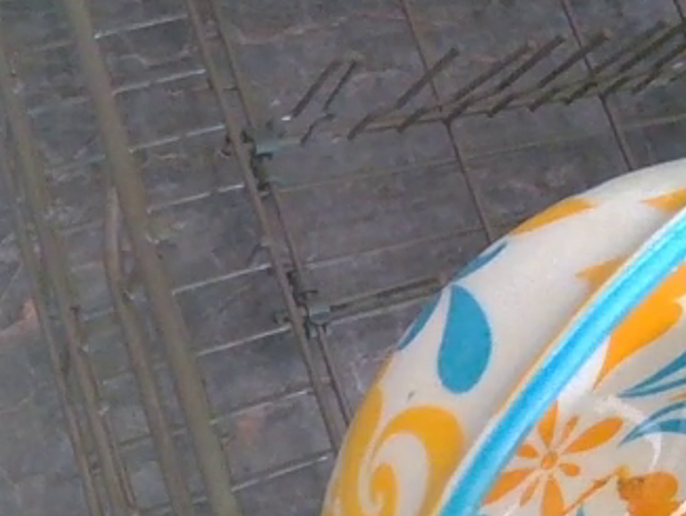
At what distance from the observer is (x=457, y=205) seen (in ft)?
1.564

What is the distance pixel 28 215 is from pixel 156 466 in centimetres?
13.3

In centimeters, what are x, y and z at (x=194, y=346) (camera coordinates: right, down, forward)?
(-7.1, 4.3, 39.8)

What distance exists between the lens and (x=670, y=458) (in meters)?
0.138

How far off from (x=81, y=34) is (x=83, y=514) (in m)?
0.237

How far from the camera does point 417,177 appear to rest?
0.474 meters

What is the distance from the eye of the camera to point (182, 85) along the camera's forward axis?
1.461 ft

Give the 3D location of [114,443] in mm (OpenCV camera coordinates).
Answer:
(-103, 84, 370)

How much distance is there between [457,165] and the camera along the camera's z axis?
486 millimetres

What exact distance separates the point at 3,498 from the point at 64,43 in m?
0.227

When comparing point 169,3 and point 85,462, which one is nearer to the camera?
point 85,462

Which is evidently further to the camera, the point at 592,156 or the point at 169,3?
the point at 592,156

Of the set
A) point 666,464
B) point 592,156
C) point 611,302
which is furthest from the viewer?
point 592,156

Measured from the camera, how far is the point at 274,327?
41.4 centimetres

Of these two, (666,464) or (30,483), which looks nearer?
(666,464)

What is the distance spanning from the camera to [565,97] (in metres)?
0.523

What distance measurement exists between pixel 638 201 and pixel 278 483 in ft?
1.103

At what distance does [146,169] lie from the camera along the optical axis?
0.422 metres

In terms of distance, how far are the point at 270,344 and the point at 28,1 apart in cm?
21.6

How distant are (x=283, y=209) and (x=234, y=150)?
0.133 feet

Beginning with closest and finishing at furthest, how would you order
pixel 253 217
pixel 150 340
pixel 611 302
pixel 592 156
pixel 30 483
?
pixel 611 302 → pixel 30 483 → pixel 150 340 → pixel 253 217 → pixel 592 156

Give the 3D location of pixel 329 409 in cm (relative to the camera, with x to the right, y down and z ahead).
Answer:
(-0.7, 7.4, 39.9)

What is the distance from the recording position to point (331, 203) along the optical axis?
0.450 m
